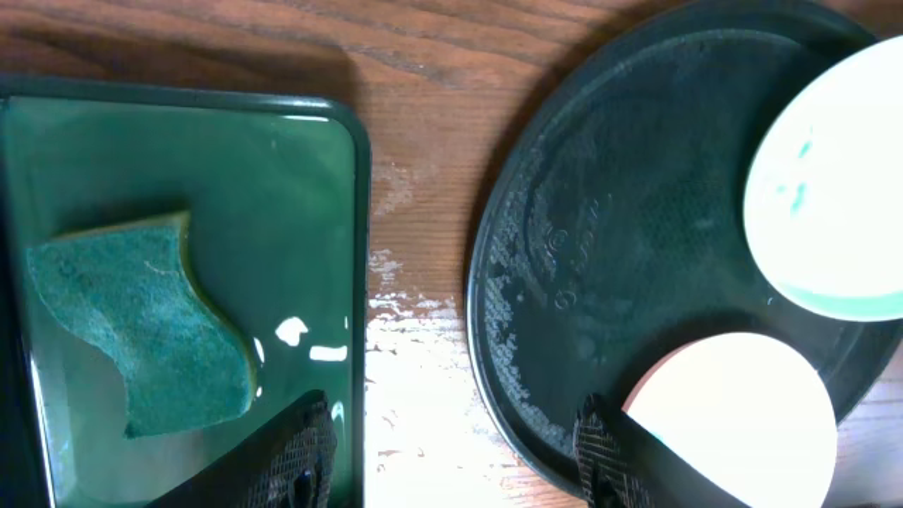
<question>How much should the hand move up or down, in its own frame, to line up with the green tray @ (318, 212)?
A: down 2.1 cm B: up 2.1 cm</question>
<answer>A</answer>
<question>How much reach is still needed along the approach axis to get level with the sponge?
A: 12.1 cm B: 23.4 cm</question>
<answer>A</answer>
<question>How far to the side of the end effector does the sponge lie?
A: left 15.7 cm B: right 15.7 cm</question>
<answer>A</answer>
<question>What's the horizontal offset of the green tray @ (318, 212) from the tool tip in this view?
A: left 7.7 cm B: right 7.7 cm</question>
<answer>A</answer>
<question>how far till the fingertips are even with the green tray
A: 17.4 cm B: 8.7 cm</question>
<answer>A</answer>
